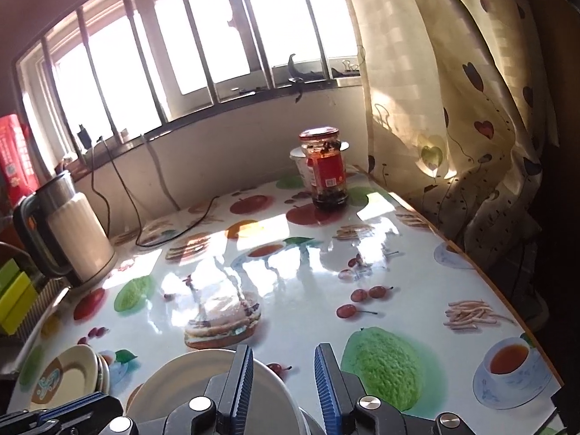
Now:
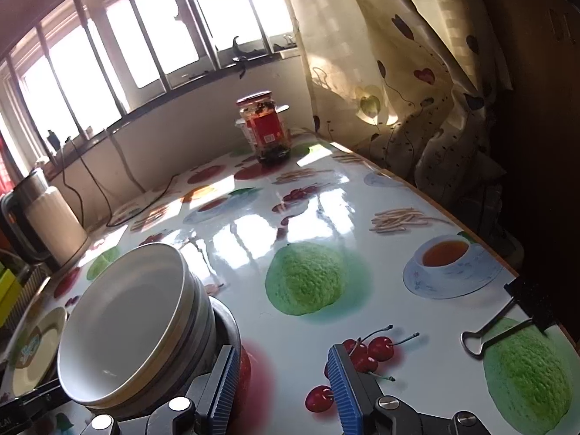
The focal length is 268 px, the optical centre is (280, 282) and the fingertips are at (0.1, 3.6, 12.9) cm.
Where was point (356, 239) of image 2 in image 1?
[429, 331]
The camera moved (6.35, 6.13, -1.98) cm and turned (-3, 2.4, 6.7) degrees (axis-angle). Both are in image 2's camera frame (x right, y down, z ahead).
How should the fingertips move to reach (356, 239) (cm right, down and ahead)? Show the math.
Same point in image 1: (429, 331)
Lens distortion: too large to triangulate
Depth by eye ≈ 24.5 cm
Right of the camera ≈ 7.2 cm
Down from the camera ≈ -4.1 cm
Offset = (right, down, depth) − fingertips = (7.2, -4.1, 24.5) − (0.1, 3.6, 12.9) = (7.1, -7.7, 11.6) cm
Between the fingers? no
